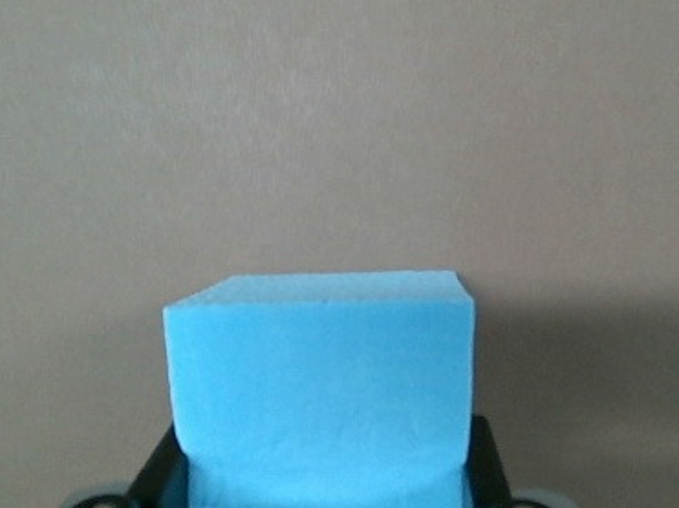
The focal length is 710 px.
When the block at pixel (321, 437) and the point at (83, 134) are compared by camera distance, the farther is the point at (83, 134).
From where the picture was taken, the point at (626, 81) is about 0.19 m away.
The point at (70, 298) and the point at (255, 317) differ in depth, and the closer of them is the point at (255, 317).
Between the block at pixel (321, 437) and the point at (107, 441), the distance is 0.09 m.
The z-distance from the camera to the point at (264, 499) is 0.14 m.
